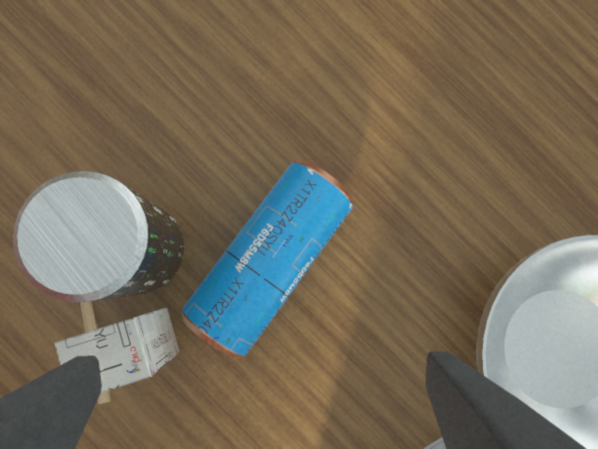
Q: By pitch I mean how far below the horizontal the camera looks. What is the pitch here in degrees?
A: 83
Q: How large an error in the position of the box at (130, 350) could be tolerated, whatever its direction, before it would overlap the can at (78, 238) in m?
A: 0.014
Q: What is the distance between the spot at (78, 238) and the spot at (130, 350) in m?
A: 0.069
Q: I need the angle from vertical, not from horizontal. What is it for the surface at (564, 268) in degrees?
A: 51
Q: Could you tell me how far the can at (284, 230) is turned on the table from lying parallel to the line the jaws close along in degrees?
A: 53
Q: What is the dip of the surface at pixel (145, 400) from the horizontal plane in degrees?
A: 0
